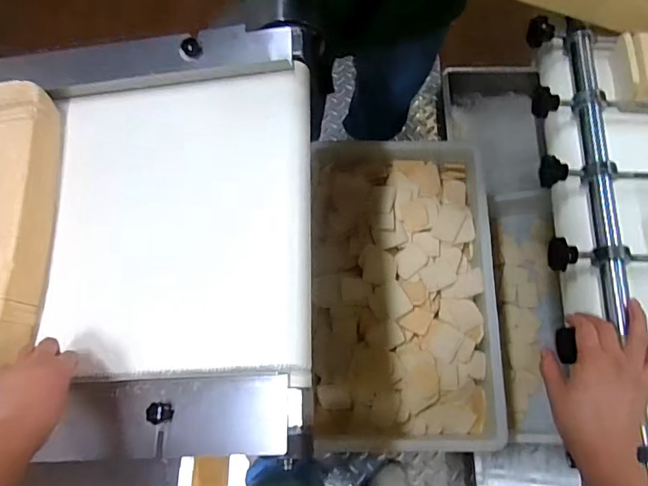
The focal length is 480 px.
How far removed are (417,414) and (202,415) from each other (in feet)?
1.972

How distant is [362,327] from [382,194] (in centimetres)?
30.1

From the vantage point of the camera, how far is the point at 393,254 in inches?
42.12

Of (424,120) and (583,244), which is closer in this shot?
(583,244)

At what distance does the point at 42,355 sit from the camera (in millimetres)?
511

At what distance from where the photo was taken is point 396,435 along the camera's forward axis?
100.9cm

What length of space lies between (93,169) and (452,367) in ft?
2.499

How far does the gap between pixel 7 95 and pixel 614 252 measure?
2.544ft

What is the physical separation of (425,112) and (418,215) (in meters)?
0.647

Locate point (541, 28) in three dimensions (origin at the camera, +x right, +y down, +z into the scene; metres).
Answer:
(0.264, -0.258, 0.563)

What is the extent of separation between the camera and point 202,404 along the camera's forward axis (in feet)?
1.769

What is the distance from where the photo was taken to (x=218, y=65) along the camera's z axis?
2.278 feet

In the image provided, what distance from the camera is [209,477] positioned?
130.2 cm

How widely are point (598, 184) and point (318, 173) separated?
0.649 meters

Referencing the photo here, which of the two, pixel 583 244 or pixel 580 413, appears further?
pixel 583 244

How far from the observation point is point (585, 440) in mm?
391

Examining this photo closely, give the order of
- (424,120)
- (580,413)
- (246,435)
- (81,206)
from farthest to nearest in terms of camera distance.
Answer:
1. (424,120)
2. (81,206)
3. (246,435)
4. (580,413)

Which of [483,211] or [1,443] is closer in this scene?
[1,443]

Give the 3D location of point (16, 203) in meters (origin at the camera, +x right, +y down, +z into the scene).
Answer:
(-0.367, -0.048, 0.611)

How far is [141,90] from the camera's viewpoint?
0.703 meters

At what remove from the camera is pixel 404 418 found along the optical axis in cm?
99.2

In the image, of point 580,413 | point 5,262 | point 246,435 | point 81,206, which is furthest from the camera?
point 81,206

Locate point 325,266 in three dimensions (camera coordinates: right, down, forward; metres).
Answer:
(0.007, 0.050, 1.023)
